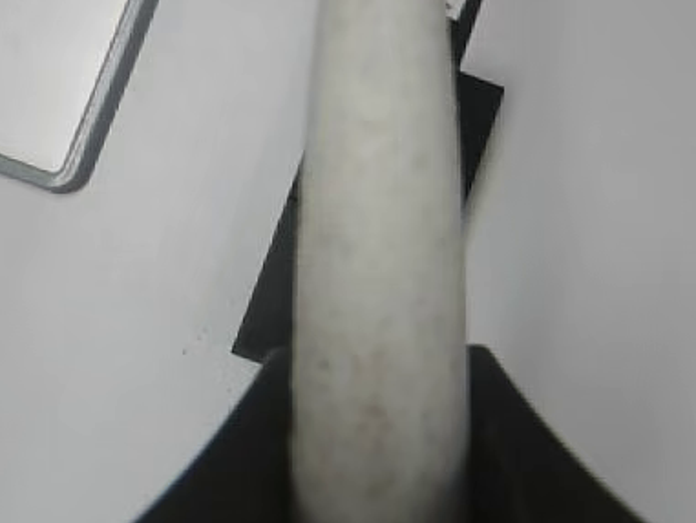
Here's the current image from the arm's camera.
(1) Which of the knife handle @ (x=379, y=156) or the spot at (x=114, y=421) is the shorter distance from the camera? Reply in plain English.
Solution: Should be the knife handle @ (x=379, y=156).
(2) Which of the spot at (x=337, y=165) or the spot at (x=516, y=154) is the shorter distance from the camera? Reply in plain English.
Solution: Should be the spot at (x=337, y=165).
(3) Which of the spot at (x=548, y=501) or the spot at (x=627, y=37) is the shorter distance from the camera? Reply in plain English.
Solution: Should be the spot at (x=548, y=501).
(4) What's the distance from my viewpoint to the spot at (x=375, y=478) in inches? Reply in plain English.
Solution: Its depth is about 3 in.
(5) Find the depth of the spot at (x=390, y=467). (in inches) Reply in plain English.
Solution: Roughly 3 in from the viewpoint.
